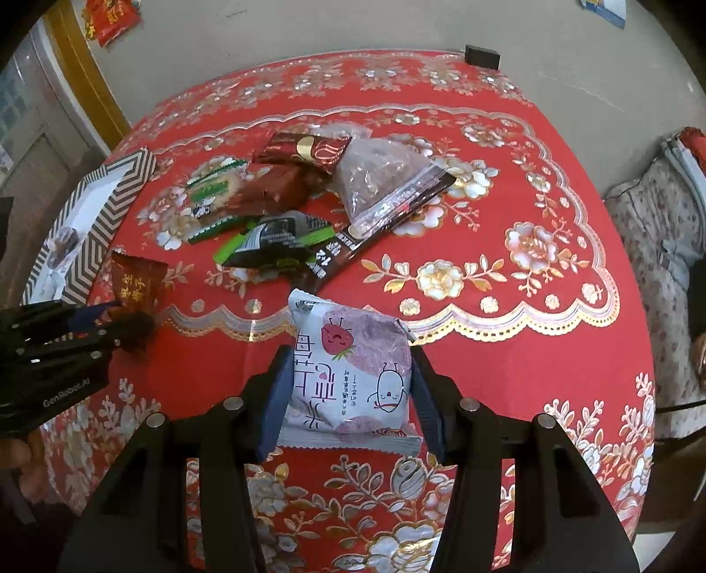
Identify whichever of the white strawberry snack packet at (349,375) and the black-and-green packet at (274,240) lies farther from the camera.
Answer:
the black-and-green packet
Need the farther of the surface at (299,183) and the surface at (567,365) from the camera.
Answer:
the surface at (299,183)
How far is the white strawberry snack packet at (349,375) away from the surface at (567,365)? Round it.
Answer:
0.14 m
